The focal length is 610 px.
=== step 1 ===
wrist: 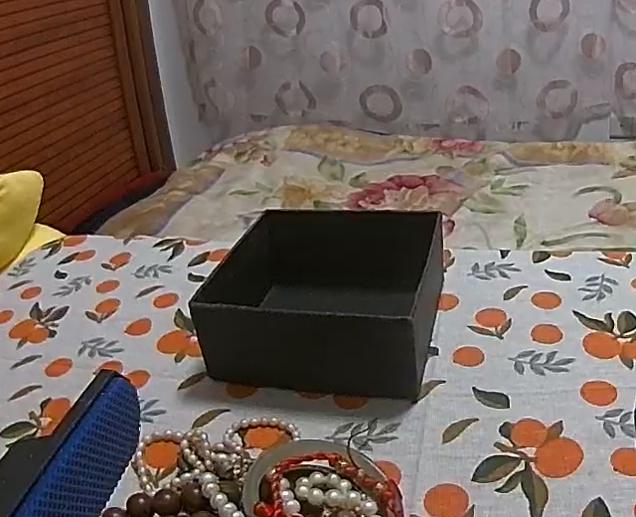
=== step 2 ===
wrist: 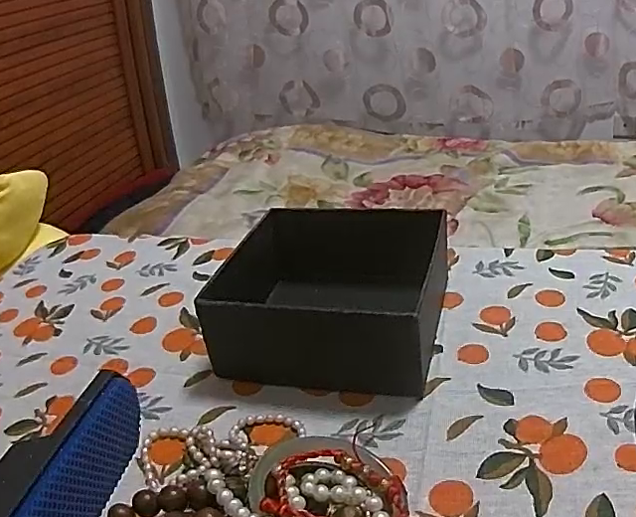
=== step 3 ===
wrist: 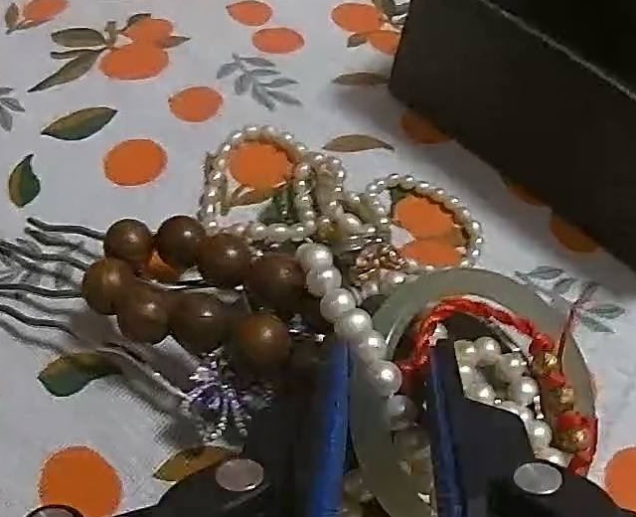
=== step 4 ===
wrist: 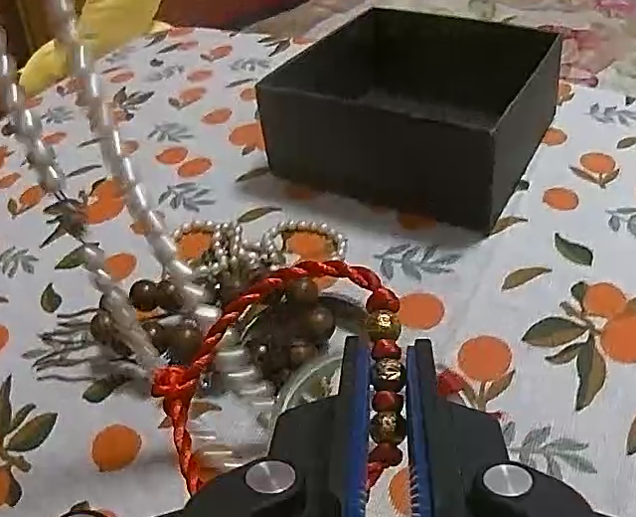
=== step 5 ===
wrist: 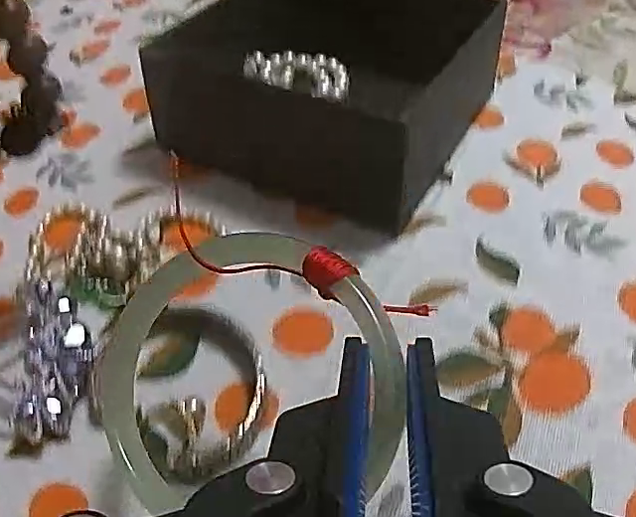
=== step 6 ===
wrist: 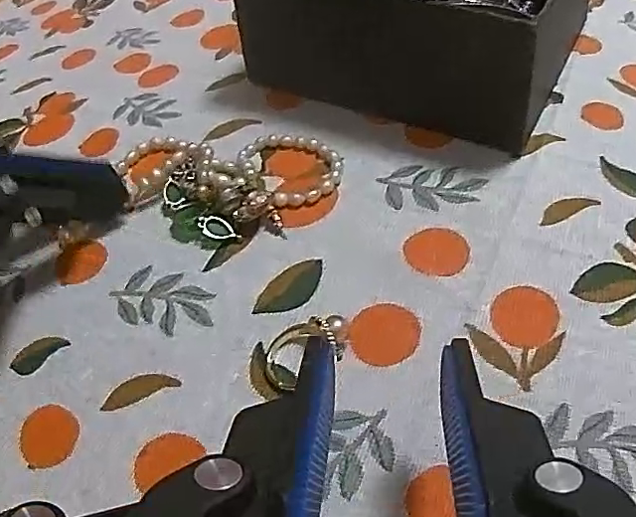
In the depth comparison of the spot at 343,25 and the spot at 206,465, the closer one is the spot at 206,465.
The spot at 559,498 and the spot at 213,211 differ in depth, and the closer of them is the spot at 559,498.
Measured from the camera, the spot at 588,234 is 8 in away.
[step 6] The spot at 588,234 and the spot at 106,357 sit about 6 in from each other.
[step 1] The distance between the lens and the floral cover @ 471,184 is 50 in.
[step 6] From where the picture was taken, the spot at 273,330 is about 7 in away.
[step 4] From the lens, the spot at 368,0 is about 48 in away.
